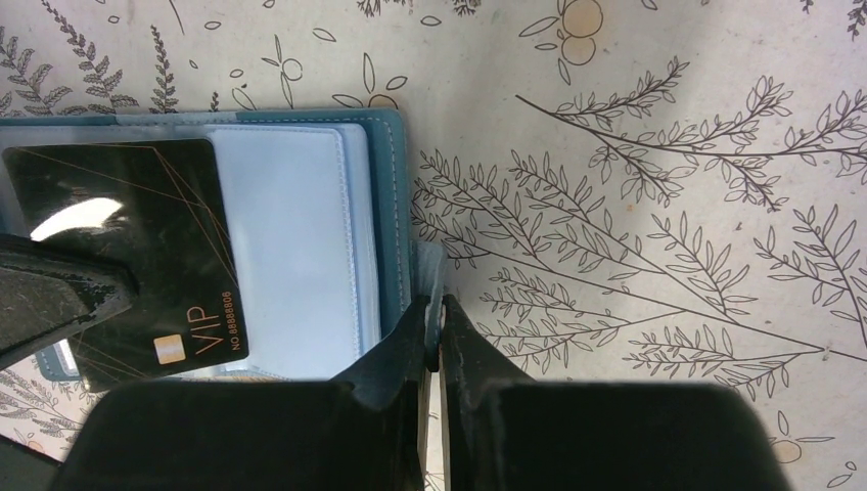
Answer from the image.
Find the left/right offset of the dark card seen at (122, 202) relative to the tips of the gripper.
It comes to 9.9 centimeters to the left.
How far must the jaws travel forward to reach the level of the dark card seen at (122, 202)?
About 1.9 centimeters along the axis.
